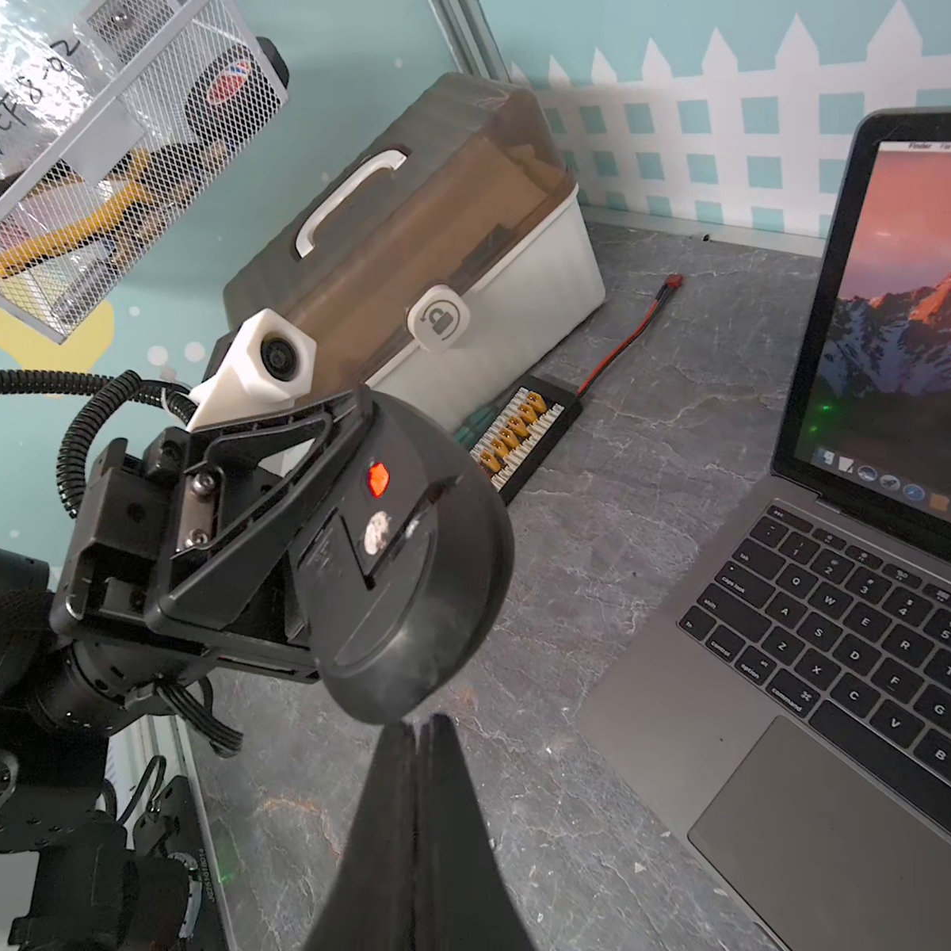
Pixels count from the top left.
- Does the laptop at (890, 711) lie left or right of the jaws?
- right
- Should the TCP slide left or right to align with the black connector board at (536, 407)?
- right
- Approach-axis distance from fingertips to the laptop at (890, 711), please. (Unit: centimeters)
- 13.7 centimeters
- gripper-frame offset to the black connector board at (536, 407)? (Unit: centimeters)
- 11.2 centimeters to the right / 9.7 centimeters down / 41.5 centimeters forward
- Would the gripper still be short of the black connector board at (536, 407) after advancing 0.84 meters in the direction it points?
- no
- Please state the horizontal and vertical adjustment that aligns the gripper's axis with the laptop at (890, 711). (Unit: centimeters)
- 25.1 centimeters to the right / 15.0 centimeters down
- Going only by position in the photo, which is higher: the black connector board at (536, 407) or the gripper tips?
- the black connector board at (536, 407)
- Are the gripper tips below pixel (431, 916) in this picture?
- no
